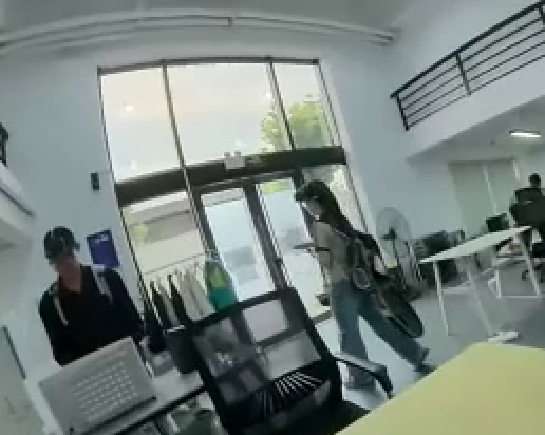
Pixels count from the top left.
Which one is more distant from the lens: point 412,134 or point 489,85?
I think point 412,134.
How much larger is the depth of point 396,159 than that of point 231,345?
444 cm more distance.
If you measured from the camera, would point 243,235 or point 404,66 be closer?
I'd say point 243,235.
If I'm looking through this camera, how far away is point 476,324?
232 cm.
Give an estimate of the distance between point 243,235 and point 396,159.
Around 301 cm.
Let me check the distance from point 412,134 to point 489,85.
About 171 cm apart.
